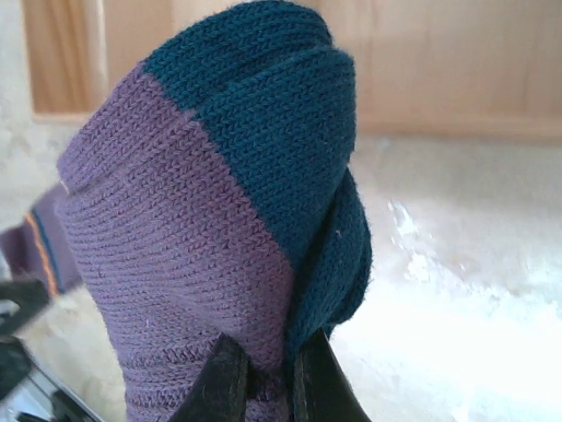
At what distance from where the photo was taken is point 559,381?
0.164m

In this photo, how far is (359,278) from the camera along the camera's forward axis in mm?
96

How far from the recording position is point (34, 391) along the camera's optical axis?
54.6 centimetres

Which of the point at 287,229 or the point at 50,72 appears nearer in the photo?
the point at 287,229

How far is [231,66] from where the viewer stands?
0.075 meters

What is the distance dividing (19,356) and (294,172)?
13.6cm

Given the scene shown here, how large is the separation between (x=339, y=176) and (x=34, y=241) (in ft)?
1.464

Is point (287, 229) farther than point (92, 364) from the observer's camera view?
No

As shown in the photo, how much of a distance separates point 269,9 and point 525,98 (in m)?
0.115

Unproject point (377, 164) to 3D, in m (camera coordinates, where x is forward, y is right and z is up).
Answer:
(0.194, 0.043, 0.021)

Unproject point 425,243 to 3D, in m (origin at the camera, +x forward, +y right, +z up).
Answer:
(0.187, 0.062, -0.014)

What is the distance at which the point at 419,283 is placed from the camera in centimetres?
19.2

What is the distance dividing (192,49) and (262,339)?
0.172 ft

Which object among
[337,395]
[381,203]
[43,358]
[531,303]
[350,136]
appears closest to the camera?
[337,395]

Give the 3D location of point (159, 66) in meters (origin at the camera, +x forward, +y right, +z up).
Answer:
(0.073, -0.021, 0.025)

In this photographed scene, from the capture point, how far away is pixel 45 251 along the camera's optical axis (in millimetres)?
433

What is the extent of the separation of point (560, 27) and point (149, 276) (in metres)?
0.150

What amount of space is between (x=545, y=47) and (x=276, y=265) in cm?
12.9

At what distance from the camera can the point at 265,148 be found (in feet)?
0.247

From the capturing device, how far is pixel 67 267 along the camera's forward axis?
411 millimetres

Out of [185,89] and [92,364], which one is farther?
[92,364]

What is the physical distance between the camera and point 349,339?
0.222 metres

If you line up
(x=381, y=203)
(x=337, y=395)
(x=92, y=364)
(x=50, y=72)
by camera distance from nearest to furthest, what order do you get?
(x=337, y=395), (x=381, y=203), (x=50, y=72), (x=92, y=364)
